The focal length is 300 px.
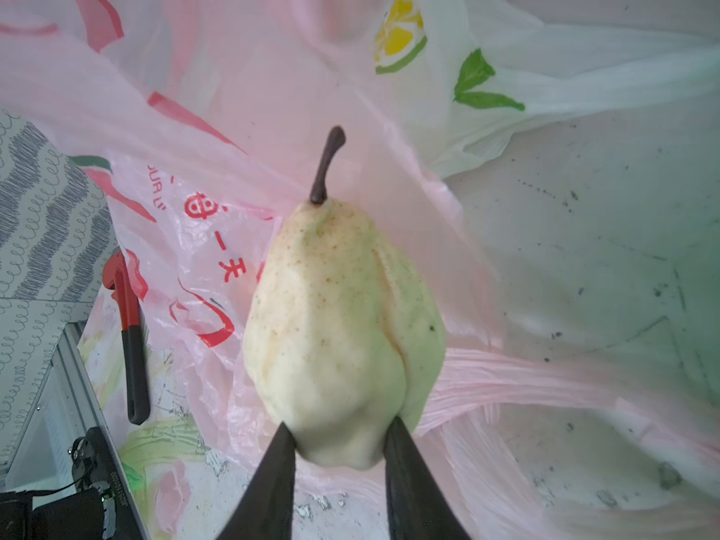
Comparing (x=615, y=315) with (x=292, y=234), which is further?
(x=615, y=315)

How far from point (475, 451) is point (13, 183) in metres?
0.59

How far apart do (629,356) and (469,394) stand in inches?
3.09

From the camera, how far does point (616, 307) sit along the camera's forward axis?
16.5cm

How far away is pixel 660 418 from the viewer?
0.15 m

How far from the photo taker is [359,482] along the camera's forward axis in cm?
21.1

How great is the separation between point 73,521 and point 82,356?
227mm

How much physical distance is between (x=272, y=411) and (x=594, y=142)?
20.9 cm

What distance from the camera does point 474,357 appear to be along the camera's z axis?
7.52 inches

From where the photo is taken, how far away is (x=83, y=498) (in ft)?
1.02

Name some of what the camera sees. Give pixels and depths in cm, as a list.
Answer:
- cream pear (337,326): 8.3 cm

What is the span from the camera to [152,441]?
12.76 inches

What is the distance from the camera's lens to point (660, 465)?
0.494 feet

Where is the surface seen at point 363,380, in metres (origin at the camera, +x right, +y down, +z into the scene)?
(0.001, 0.028, 0.082)

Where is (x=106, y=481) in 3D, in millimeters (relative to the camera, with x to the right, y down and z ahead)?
(-299, 232, 337)

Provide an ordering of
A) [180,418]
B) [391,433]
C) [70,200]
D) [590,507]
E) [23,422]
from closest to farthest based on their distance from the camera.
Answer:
[391,433] → [590,507] → [180,418] → [70,200] → [23,422]

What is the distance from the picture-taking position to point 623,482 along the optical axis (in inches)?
6.10

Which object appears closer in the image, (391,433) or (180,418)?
(391,433)
